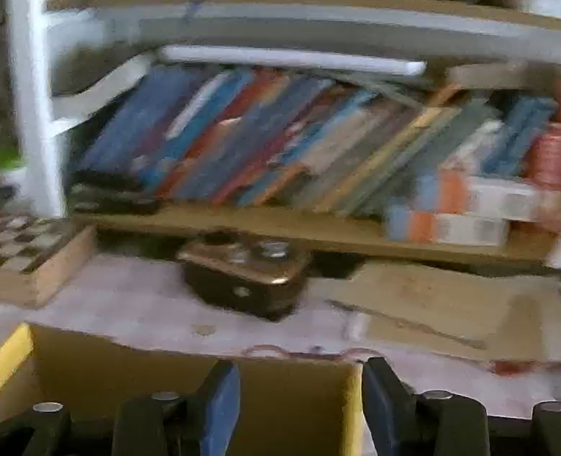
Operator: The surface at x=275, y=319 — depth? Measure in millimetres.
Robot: 554 mm.
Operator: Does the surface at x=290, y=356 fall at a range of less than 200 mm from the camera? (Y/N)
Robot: N.
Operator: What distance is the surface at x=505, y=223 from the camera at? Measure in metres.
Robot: 0.624 m.
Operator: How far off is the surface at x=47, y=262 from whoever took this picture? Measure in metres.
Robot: 0.572 m.
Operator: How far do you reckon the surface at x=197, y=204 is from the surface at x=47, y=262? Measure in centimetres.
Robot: 23.1 cm.
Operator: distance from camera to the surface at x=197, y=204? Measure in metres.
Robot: 0.731 m.
